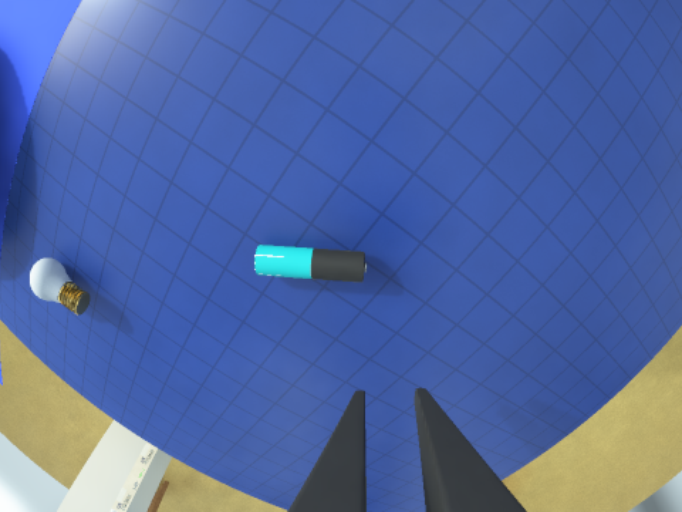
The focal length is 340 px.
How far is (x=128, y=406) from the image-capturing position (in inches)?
9.12

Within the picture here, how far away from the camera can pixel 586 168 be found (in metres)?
0.134

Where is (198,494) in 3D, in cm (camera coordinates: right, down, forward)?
(-93.5, 154.4, 169.4)

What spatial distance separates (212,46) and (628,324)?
0.959 feet

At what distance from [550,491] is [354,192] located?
7.974 feet

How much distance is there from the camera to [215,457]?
9.70 inches

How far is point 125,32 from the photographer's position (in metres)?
0.122

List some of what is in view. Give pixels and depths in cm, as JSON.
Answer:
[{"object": "battery", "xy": [310, 263], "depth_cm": 15.0}, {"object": "bulb", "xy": [57, 286], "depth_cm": 16.2}]

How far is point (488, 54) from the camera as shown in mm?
120

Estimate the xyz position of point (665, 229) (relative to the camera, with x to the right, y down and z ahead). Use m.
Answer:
(0.199, -0.016, 0.140)

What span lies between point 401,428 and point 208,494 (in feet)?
7.225

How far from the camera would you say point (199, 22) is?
0.121 meters

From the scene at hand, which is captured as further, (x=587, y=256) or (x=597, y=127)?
(x=587, y=256)

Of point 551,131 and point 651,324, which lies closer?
point 551,131

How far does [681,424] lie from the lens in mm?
1283

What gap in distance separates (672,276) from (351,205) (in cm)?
22.3

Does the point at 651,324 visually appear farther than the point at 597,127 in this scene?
Yes

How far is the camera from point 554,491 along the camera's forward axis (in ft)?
4.941
